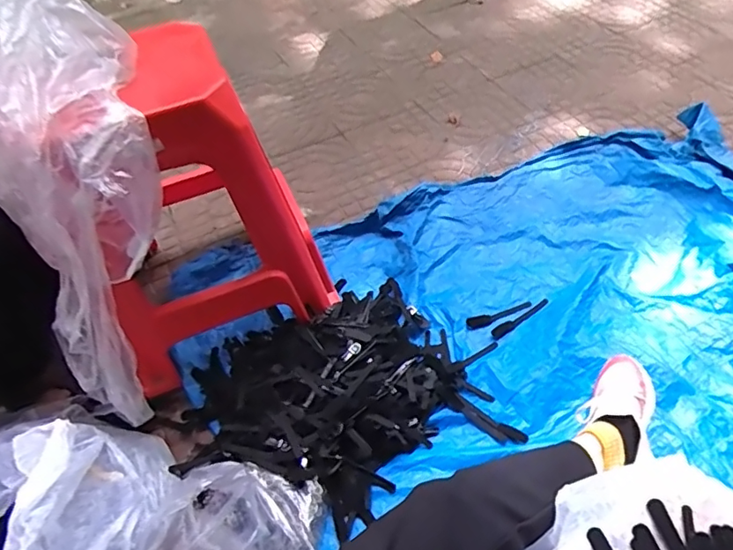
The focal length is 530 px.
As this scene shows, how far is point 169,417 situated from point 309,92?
3.826ft

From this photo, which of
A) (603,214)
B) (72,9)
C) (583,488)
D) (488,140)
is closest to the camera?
(583,488)

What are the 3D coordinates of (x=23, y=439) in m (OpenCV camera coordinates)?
(-0.473, 0.228, 0.782)

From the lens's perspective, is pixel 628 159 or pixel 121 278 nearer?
pixel 121 278

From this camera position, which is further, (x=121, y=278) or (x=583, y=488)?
(x=121, y=278)

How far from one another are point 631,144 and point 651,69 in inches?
19.31

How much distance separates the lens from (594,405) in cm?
80.3

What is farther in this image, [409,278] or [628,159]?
[628,159]

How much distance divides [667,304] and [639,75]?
0.938 m

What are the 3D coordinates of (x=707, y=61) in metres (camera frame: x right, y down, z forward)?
(1.094, -0.685, 1.623)

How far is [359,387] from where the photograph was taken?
0.874m

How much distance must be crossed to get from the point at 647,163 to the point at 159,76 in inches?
42.77

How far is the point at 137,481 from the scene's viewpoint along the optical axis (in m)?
0.849

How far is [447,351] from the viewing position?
3.217 feet

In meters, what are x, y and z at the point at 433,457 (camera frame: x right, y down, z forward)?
(0.111, 0.301, 0.877)

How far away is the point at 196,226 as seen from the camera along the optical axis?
52.34 inches

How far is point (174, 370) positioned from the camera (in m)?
0.994

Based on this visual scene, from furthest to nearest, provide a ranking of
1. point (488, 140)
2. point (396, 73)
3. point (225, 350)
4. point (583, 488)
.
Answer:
point (396, 73)
point (488, 140)
point (225, 350)
point (583, 488)

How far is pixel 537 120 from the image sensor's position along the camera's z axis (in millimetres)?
1498

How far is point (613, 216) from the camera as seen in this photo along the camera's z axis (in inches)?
47.08

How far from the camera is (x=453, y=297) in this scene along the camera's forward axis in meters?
1.092

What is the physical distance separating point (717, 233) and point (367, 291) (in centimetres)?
75.9

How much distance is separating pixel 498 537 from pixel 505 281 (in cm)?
64.5
